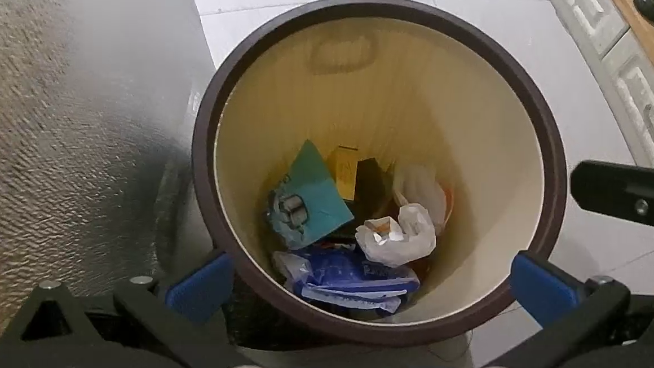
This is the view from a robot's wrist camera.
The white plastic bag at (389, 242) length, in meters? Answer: around 0.070 meters
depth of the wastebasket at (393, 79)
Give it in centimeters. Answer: around 38.7 centimeters
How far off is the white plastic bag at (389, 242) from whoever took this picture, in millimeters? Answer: around 379 millimeters
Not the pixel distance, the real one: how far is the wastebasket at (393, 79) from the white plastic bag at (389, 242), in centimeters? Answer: around 15.0 centimeters
